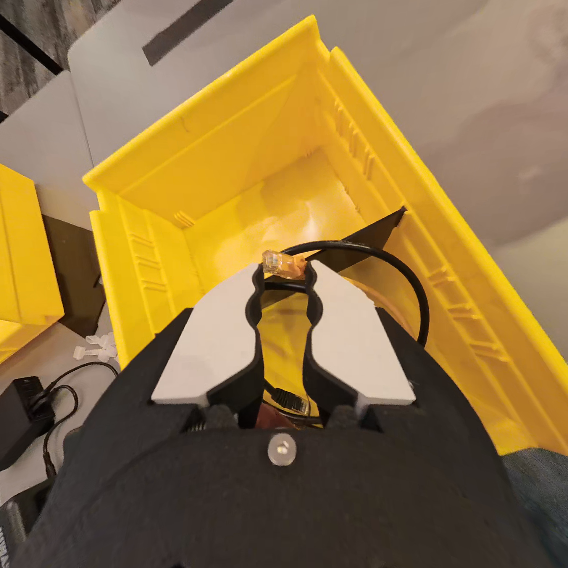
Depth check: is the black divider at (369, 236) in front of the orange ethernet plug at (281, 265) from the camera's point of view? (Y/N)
N
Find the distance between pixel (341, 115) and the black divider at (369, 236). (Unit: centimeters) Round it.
Around 9cm
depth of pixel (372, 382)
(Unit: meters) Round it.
Around 0.07m
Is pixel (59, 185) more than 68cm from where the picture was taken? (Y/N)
N
